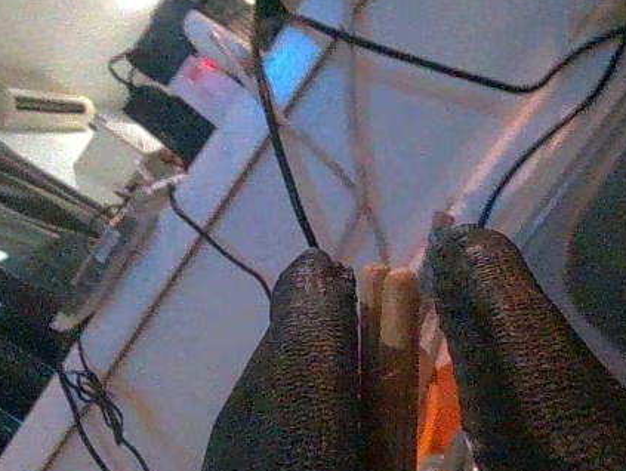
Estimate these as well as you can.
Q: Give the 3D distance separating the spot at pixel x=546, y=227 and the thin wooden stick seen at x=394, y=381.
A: 365 mm
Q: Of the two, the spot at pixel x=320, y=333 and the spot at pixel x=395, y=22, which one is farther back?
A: the spot at pixel x=395, y=22
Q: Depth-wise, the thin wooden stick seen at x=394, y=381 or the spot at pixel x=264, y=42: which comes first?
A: the thin wooden stick seen at x=394, y=381
